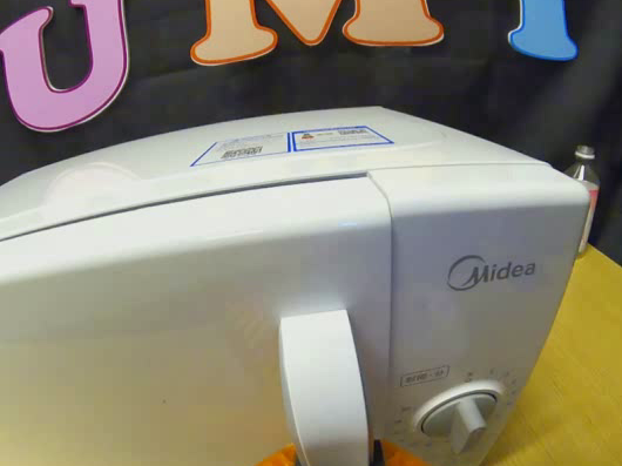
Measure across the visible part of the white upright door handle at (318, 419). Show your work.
Actual span ≈ 2.1 cm
Edges: (291, 424), (367, 412)
Span in the image = √((367 - 291)² + (424 - 412)²) = 77 px
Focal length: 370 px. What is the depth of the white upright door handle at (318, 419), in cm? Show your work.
Distance = focal length · actual span / span in the image = 370 · 2.1 / 77 = 10.1 cm
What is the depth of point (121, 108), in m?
0.41
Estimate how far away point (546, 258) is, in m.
0.11
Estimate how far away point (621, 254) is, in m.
0.68
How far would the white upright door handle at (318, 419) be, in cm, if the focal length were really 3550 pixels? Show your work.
Distance = focal length · actual span / span in the image = 3550 · 2.1 / 77 = 96.8 cm
